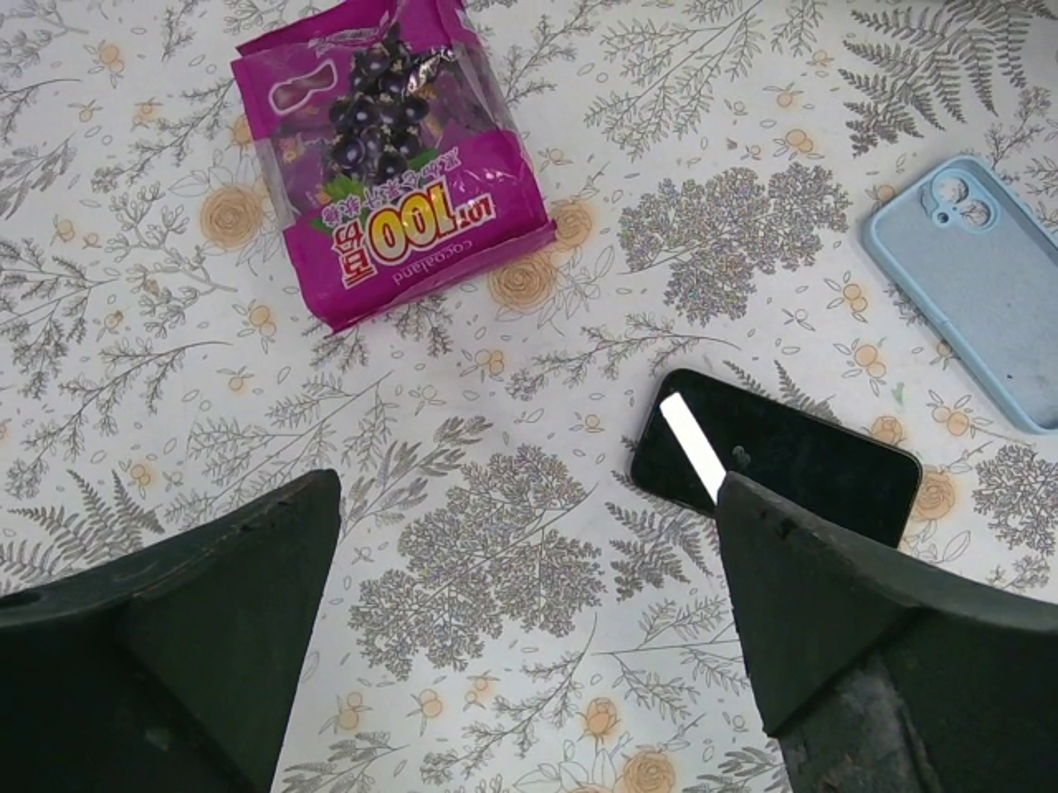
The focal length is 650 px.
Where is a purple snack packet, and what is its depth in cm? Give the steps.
Location: (402, 182)
Edges: (272, 194), (501, 102)
Span in the image = √((501 − 272)² + (194 − 102)²) = 247 px
Physical span ≈ 12.3 cm
Depth = focal length × physical span ÷ span in the image = 650 × 12.3 ÷ 247 = 32.4 cm
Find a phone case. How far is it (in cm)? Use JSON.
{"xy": [956, 240], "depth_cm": 35.5}
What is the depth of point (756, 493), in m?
0.125
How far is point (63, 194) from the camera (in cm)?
39.9
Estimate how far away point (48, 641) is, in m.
0.060
